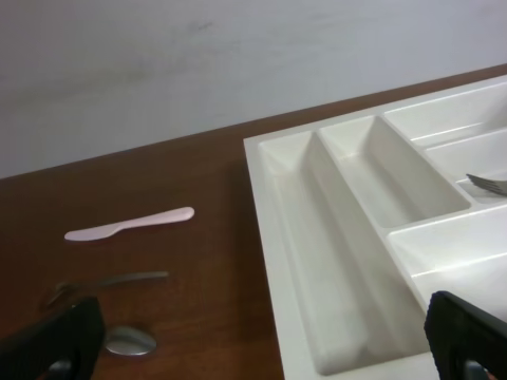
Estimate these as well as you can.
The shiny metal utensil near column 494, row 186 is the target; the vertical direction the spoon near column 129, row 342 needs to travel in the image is up.
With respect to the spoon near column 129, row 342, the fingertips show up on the right side of the frame.
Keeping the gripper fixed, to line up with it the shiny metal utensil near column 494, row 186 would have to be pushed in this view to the left.
